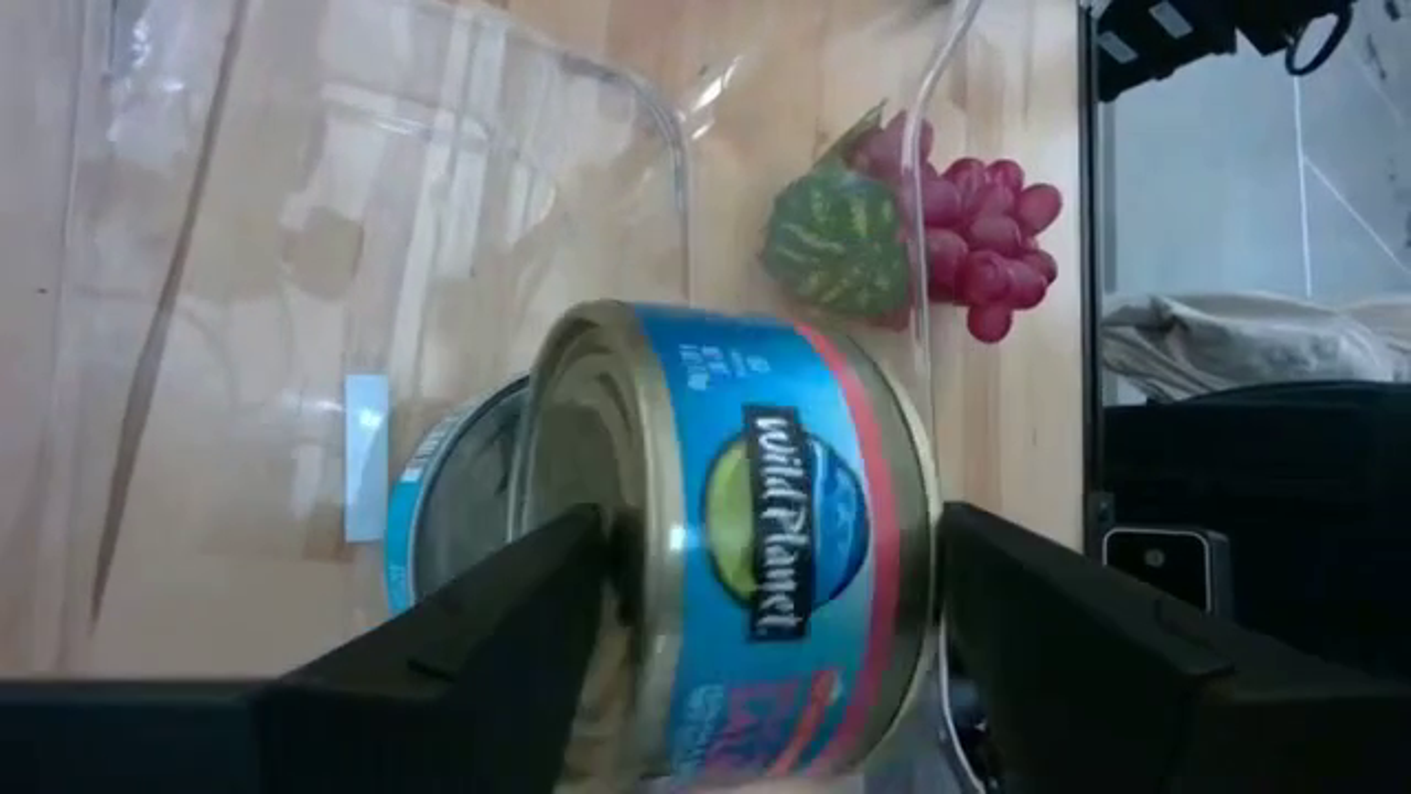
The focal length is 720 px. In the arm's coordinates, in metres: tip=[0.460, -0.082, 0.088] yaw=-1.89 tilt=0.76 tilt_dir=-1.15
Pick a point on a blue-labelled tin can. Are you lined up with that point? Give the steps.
Blue-labelled tin can: pixel (770, 550)
Spot straight below the gripper: (777, 528)
Error right in the image ≈ -0.013 m
Error up in the image ≈ -0.002 m
Image right, in the arm's axes = (cos(yaw), sin(yaw)) = (cos(-1.89), sin(-1.89)) = (-0.314, -0.949)
Image up, in the arm's axes = (-sin(yaw), cos(yaw)) = (0.949, -0.314)
Move = error right * image right + error up * image up = -0.013 * (-0.314, -0.949) + (-0.002) * (0.949, -0.314) = (0.002, 0.013) m
Goal = tip + move = (0.460, -0.082) + (0.002, 0.013) = (0.462, -0.069) m
Distance to move = sqrt(0.002^2 + 0.013^2) = 0.013 m
Lined up (within 0.02 m)? 0.013 < 0.02, so yes
